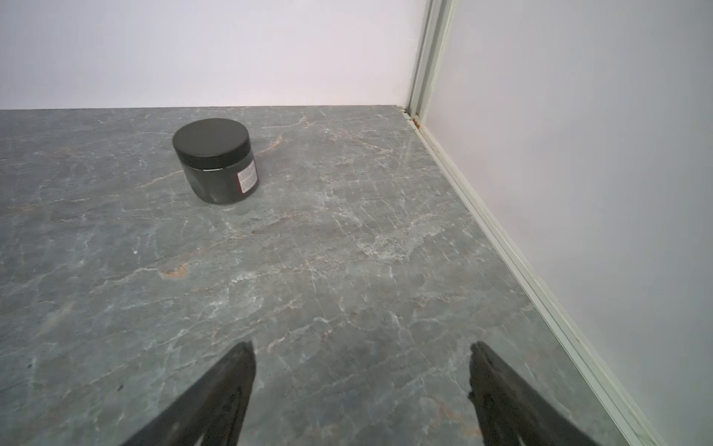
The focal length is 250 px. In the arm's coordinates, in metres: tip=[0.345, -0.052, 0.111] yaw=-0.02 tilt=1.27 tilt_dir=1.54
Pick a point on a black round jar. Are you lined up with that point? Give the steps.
Black round jar: pixel (214, 157)
Going straight down, the gripper lands at: (349, 415)
Error right in the picture ~ -0.136 m
Error up in the picture ~ 0.169 m
Picture right, in the arm's axes = (cos(yaw), sin(yaw)) = (cos(-0.02), sin(-0.02)) = (1.000, -0.020)
Picture up, in the arm's axes = (-sin(yaw), cos(yaw)) = (0.020, 1.000)
Move = error right * picture right + error up * picture up = -0.136 * (1.000, -0.020) + 0.169 * (0.020, 1.000) = (-0.133, 0.172) m
Goal = tip + move = (0.345, -0.052) + (-0.133, 0.172) = (0.212, 0.120) m
Distance to move = sqrt((-0.133)**2 + 0.172**2) = 0.217 m
Lined up (within 0.02 m)? 0.217 >= 0.02, so no
